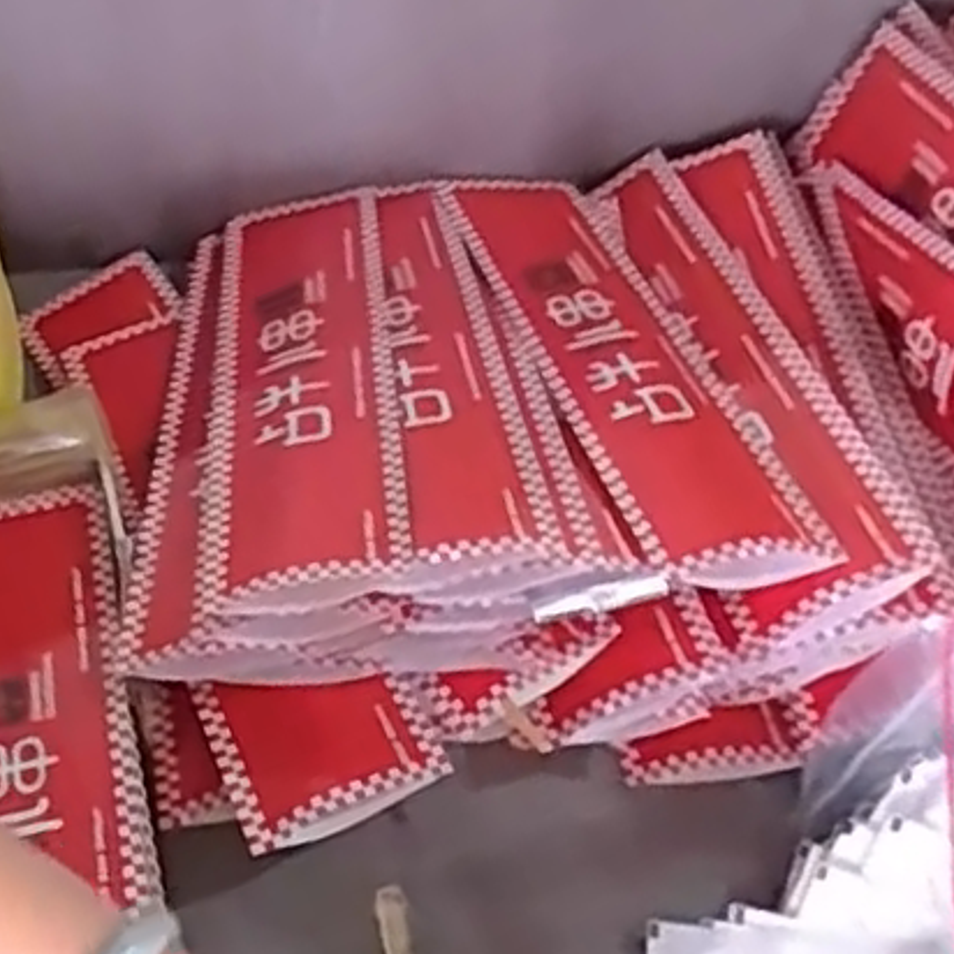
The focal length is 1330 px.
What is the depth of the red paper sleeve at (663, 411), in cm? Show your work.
Opposite edges: (486, 182), (768, 586)
Physical size ≈ 21.0 cm
Size in pixels = √((768 - 486)² + (586 - 182)²) = 493 px
Distance from the camera = focal length · physical size / size in pixels = 1330 · 21.0 / 493 = 56.7 cm
